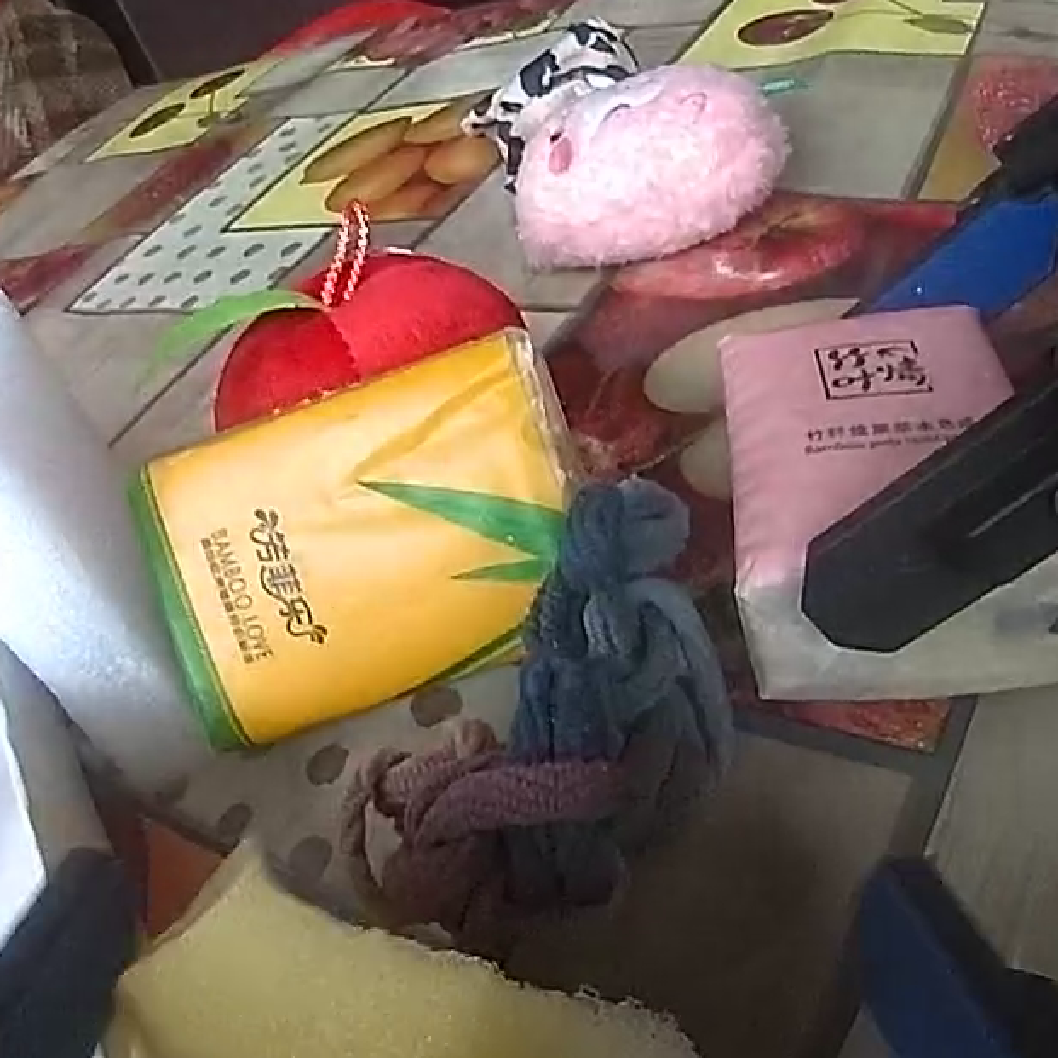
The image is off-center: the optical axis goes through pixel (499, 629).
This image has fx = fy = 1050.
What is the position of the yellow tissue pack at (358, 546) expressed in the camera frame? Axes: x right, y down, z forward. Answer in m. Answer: (-0.021, -0.009, 0.164)
